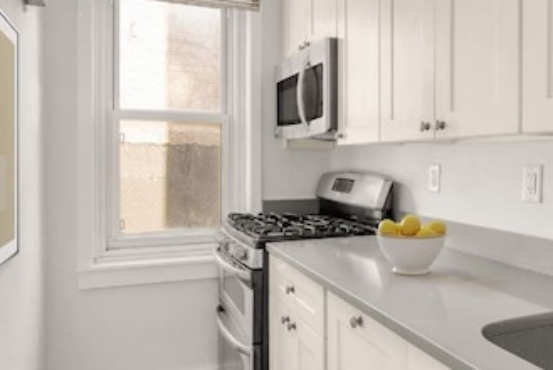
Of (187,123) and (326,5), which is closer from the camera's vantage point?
(326,5)

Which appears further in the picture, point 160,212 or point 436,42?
point 160,212

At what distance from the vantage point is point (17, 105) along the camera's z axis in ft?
6.29

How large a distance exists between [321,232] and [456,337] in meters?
1.24

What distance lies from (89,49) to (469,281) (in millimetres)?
2203

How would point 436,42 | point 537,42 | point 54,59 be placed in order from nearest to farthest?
point 537,42 < point 436,42 < point 54,59

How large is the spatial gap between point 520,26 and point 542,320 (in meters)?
0.68

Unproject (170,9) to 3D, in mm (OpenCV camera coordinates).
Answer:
(-581, -989, 3012)

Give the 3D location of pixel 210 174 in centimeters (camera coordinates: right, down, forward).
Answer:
(-36, -7, 313)

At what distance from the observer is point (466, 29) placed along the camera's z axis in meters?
1.38

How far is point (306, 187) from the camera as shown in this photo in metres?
3.11

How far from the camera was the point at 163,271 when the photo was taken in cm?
296

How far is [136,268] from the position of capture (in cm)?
292

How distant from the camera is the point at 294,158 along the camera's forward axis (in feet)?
10.1

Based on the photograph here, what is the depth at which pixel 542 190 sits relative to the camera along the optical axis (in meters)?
1.54

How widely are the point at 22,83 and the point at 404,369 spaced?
169 centimetres

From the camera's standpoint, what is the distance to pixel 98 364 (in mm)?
2906

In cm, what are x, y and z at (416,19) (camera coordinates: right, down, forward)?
(44, -52, 161)

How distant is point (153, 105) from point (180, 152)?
0.98ft

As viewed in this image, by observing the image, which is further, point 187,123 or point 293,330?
point 187,123

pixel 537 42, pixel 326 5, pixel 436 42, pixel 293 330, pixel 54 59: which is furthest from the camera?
pixel 54 59

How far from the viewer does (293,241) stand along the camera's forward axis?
2.18 m

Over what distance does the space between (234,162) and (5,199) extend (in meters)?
1.53
